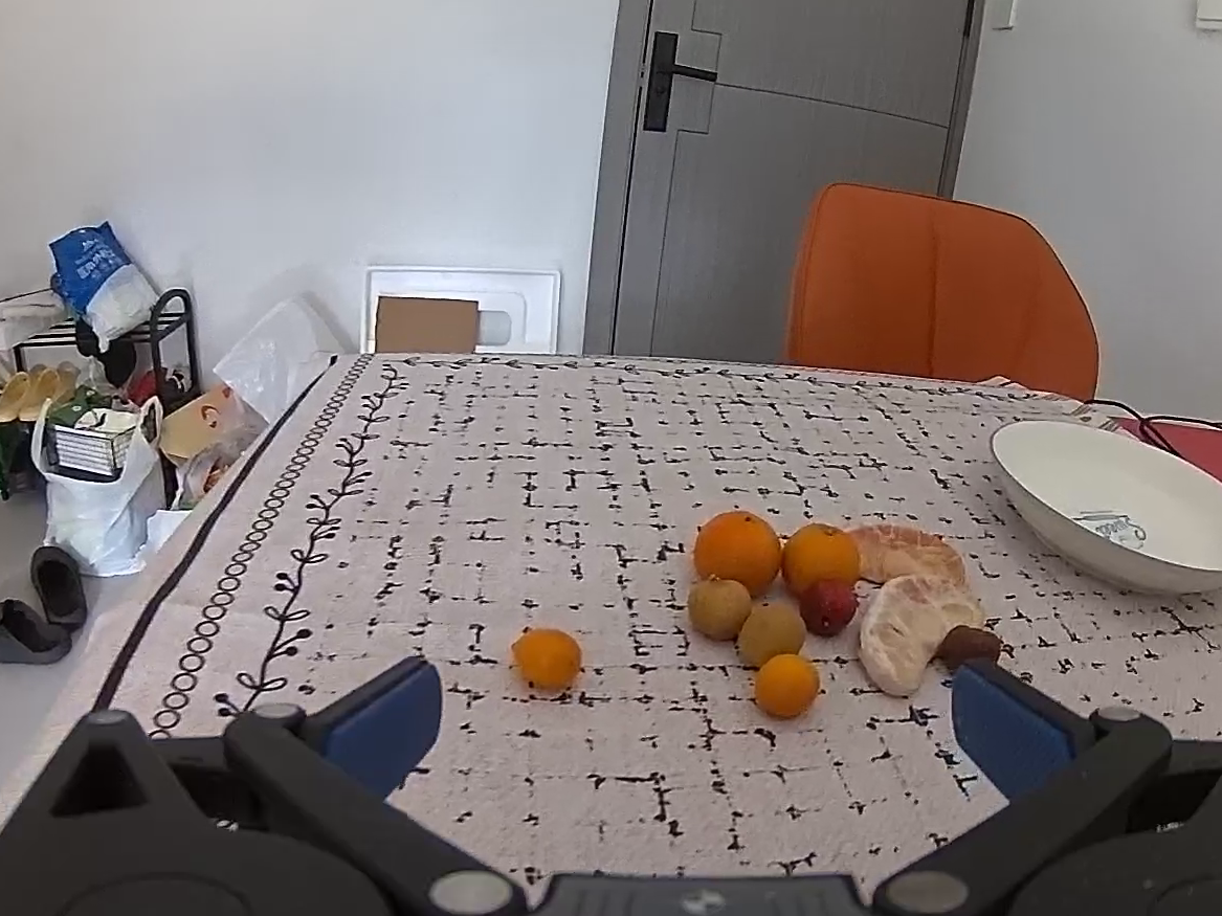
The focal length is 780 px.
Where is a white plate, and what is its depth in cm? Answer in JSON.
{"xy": [1136, 515], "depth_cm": 49.1}
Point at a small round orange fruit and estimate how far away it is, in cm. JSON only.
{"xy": [740, 549], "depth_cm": 35.3}
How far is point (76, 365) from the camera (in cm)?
147.3
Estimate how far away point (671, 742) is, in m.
0.275
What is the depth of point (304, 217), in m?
1.591
